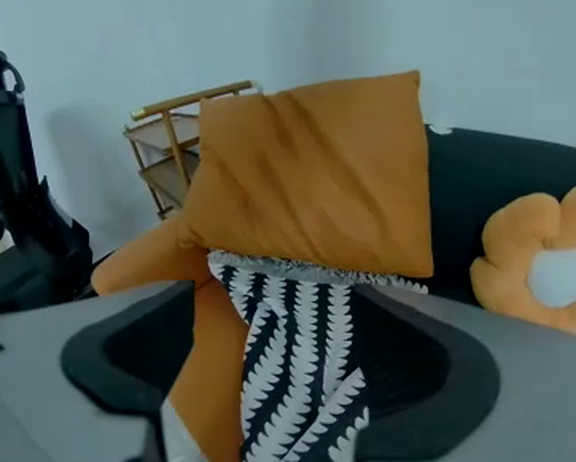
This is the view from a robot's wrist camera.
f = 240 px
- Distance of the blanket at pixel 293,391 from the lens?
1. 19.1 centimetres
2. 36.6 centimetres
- 2.
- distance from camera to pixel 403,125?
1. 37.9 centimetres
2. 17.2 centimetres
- 1.
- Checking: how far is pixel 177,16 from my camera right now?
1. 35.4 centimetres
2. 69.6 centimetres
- 2.
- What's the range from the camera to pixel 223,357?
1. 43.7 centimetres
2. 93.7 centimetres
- 1.
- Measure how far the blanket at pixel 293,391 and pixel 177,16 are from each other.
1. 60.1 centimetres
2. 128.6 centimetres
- 2.
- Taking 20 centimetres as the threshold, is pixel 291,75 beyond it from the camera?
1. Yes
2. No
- 1.
